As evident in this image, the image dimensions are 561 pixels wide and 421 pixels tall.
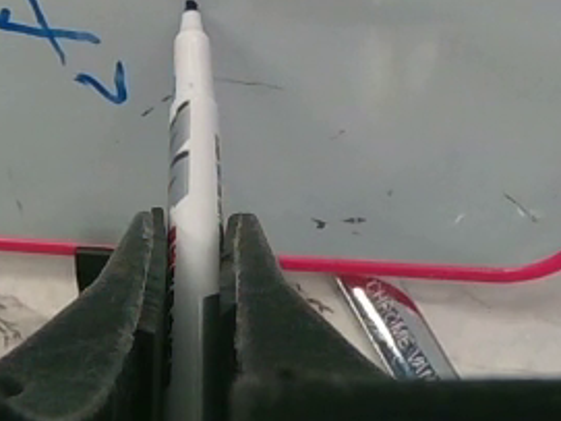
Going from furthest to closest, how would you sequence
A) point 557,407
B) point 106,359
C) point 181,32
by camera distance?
1. point 181,32
2. point 106,359
3. point 557,407

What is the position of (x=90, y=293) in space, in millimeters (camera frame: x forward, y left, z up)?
(107, 25, -11)

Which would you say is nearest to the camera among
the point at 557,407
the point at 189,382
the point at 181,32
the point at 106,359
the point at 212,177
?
the point at 557,407

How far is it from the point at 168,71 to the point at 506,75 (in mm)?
80

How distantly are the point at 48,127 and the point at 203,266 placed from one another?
0.344 feet

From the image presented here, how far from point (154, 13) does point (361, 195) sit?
0.07 meters

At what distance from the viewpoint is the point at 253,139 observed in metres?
0.21

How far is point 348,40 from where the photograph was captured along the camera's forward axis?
0.18 m

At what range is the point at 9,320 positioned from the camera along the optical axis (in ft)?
0.89

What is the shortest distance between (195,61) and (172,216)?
44 mm

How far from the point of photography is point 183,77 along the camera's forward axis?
165 millimetres

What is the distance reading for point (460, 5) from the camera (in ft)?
0.57

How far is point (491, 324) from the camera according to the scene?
26.3cm

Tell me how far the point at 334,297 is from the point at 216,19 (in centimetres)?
11.3

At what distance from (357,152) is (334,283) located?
6.7 cm

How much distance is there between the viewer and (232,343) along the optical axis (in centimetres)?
9.1

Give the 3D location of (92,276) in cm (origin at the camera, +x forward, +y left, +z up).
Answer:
(24.7, 5.7, -2.0)

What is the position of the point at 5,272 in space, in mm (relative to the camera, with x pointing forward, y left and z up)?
(278, 95, -21)

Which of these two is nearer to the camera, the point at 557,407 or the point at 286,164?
the point at 557,407

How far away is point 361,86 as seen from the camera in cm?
19.3

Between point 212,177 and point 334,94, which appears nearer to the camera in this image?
point 212,177

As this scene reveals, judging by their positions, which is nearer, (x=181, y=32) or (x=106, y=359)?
(x=106, y=359)

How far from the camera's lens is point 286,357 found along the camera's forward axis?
8.6cm
